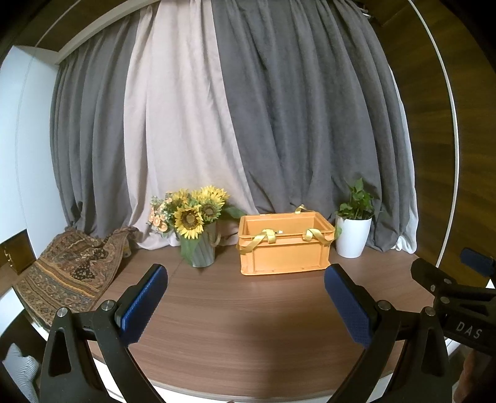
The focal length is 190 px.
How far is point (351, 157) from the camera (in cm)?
61.6
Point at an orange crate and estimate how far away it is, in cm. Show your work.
Location: (283, 248)
Edge pixels: (236, 246), (334, 236)
Span in the image = √((334 - 236)² + (246 - 236)²) = 99 px
Real span ≈ 29.0 cm
Distance = focal length · real span / span in the image = 190 · 29.0 / 99 = 55.7 cm
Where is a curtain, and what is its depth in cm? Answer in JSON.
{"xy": [248, 108], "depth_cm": 62.0}
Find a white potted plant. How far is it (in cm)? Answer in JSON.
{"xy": [353, 229], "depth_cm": 56.5}
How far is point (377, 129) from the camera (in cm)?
52.6
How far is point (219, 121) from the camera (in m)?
0.637
